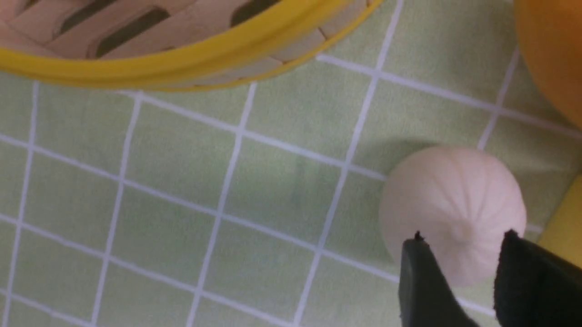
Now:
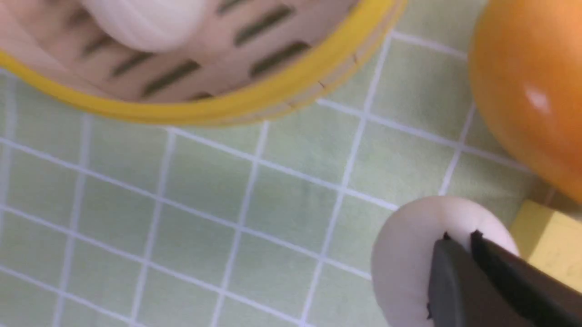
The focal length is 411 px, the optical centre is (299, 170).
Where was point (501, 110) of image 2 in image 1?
[562, 57]
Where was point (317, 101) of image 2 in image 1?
[317, 56]
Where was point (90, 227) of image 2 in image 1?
[38, 215]
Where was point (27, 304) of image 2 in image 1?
out of view
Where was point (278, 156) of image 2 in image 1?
[267, 125]
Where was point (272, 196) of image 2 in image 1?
[259, 176]
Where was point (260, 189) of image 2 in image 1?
[245, 167]
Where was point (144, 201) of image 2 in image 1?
[103, 183]
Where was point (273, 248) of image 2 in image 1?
[262, 240]
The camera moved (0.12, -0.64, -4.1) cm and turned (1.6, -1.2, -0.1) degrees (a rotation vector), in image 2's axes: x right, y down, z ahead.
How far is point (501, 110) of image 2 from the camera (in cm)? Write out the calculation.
In image 1: (562, 57)
Lens distortion: small
With the camera's turn undone = (562, 57) rotated by (-1.6, 1.2, 0.1) degrees = (573, 68)
Disparity in x = 573 − 501 = 72 px
Pixels from centre = 573 − 299 = 274 px
Depth = (focal length × move right − pixels from centre × move ahead) ÷ disparity = (411 × 0.12 − 274 × (-4.1)) ÷ 72 = (49.32 − (-1123.4)) ÷ 72 = 1172.72 ÷ 72 = 16.3 cm
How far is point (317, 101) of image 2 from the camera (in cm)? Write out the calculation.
In image 1: (317, 56)
Lens distortion: small
With the camera's turn undone = (317, 56) rotated by (-1.6, 1.2, 0.1) degrees = (326, 68)
Disparity in y = 68 − 101 = -33 px
Pixels from centre = 68 − 170 = -102 px
Depth = (focal length × move down − pixels from centre × move ahead) ÷ disparity = (411 × (-0.64) − (-102) × (-4.1)) ÷ (-33) = (-263.04 − 418.2) ÷ (-33) = -681.24 ÷ (-33) = 20.6 cm
